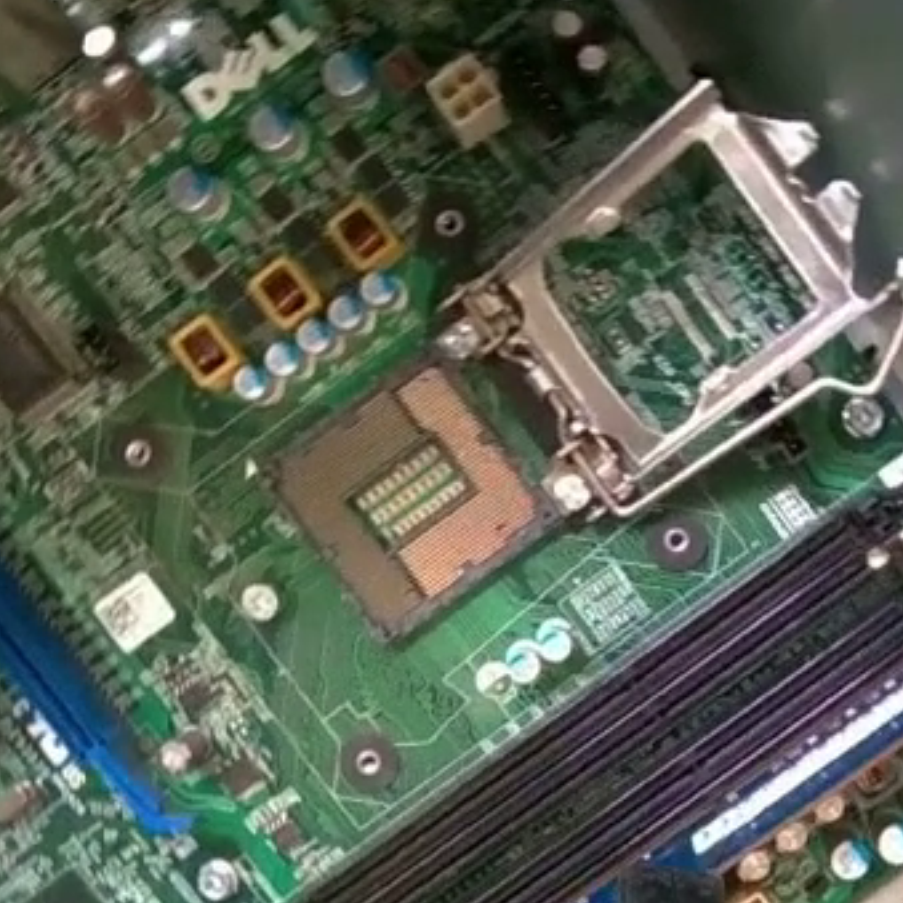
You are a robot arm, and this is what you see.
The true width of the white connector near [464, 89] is 0.5 inches.
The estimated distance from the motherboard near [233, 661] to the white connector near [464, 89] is 4.6 inches.
